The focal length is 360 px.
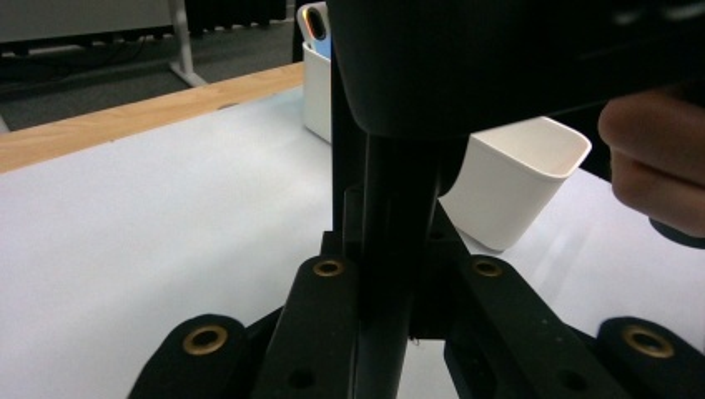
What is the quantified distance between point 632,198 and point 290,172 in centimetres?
29.3

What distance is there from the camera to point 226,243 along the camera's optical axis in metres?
0.283

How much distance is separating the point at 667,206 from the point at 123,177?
0.366 m

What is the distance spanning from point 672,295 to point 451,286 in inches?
14.39

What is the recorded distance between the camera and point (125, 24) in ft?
4.790

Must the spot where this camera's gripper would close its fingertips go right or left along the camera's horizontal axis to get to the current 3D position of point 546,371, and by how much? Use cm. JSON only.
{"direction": "right", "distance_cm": 1.7}

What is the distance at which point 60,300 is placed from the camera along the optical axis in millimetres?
229

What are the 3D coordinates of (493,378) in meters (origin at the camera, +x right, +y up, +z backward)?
(0.026, -0.033, -0.066)

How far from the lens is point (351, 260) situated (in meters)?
0.084

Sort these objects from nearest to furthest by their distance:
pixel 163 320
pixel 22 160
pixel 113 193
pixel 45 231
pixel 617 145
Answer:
1. pixel 617 145
2. pixel 163 320
3. pixel 45 231
4. pixel 113 193
5. pixel 22 160

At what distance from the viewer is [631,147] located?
103 mm

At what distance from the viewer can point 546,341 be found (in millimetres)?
55

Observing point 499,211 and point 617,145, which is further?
point 499,211

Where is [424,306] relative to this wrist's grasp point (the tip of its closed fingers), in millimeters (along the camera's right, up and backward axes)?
(7, -17, 30)

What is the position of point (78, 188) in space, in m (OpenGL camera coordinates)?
(-0.230, 0.010, -0.301)

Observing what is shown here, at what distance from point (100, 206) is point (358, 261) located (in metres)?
0.290

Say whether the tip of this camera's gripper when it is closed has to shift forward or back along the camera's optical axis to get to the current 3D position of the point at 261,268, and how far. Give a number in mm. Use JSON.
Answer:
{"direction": "forward", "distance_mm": 158}

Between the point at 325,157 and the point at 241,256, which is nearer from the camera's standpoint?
the point at 241,256

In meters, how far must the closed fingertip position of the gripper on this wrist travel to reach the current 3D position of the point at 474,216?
0.223

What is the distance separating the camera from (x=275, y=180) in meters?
0.348

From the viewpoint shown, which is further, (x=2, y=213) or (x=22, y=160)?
(x=22, y=160)

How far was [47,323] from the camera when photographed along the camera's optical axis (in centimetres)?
21.7

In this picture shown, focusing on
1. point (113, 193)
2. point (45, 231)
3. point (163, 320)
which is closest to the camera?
point (163, 320)

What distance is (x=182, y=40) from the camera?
161.3cm

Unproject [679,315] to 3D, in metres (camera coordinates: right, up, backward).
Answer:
(0.277, -0.097, -0.304)

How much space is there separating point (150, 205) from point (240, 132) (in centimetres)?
13.5

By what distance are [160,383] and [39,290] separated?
0.254 m
